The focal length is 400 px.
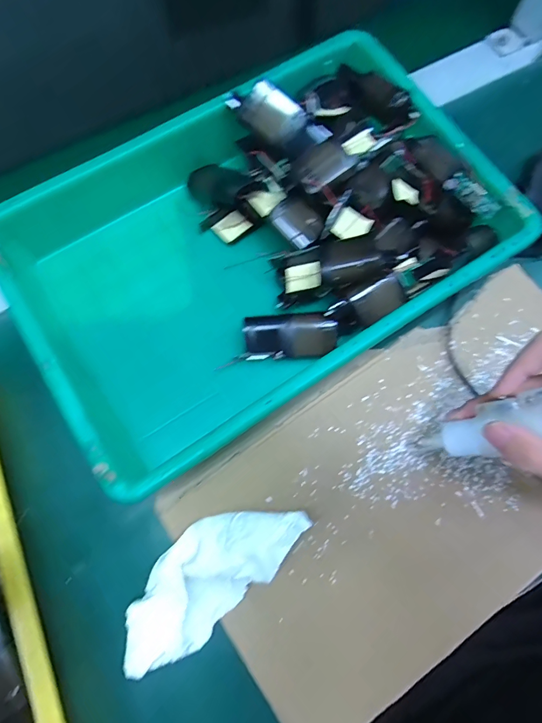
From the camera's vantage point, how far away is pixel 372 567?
0.30m

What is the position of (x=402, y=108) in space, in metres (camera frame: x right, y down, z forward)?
(0.108, -0.208, 0.331)

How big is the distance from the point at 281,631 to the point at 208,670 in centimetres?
5.7

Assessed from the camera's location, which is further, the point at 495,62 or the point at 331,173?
the point at 495,62

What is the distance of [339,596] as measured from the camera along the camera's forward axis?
293 millimetres

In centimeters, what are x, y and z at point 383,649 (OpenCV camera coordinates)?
(7.9, 20.1, 28.2)

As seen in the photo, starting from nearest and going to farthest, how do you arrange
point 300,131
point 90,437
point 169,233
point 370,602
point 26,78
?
point 90,437 → point 370,602 → point 300,131 → point 169,233 → point 26,78

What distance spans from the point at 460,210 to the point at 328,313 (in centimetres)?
13.0

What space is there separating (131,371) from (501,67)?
0.49 metres

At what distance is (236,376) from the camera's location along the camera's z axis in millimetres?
331

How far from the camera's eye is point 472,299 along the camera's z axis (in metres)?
0.36

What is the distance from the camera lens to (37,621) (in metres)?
0.27

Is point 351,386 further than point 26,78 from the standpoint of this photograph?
No

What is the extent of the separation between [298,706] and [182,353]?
26.8 centimetres

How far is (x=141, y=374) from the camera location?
0.33m

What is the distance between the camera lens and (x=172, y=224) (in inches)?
14.55

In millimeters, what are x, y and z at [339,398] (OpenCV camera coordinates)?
(56, 31, 332)

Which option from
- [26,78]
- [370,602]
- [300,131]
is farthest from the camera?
[26,78]

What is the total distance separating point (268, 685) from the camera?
281 mm

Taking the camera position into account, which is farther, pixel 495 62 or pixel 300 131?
pixel 495 62

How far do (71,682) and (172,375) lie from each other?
0.23m

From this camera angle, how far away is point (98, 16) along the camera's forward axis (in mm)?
805

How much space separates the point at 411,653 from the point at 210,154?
43.1 centimetres
